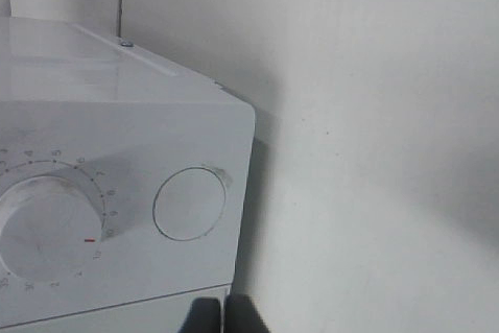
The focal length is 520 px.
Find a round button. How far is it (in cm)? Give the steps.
Location: (189, 205)
Edges: (177, 240), (201, 168)
Span in the image = √((201 - 177)² + (240 - 168)²) = 76 px
Physical span ≈ 3.4 cm
Distance = focal length × physical span / span in the image = 520 × 3.4 / 76 = 23.3 cm
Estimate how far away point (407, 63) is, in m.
0.18
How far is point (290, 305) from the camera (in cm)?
24.2
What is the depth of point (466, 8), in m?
0.16
